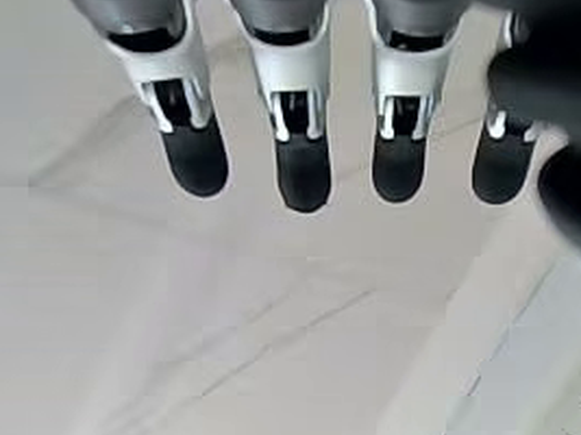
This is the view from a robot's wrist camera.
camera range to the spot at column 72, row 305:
72.5cm
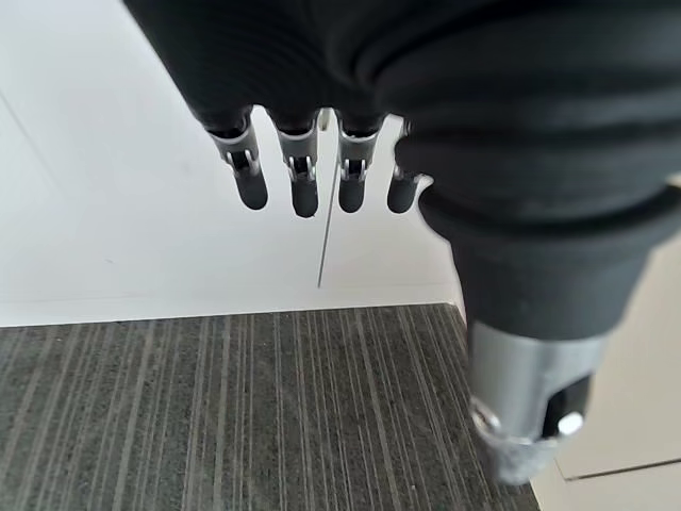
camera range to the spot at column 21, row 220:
51.7cm
